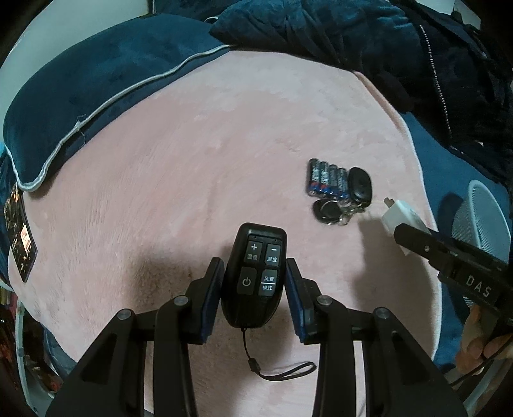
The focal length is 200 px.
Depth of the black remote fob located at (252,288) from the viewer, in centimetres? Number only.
9.7
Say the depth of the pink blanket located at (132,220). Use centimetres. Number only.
16.0
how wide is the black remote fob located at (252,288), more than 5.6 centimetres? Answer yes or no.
No.
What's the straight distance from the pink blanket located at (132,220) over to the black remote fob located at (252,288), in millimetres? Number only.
134
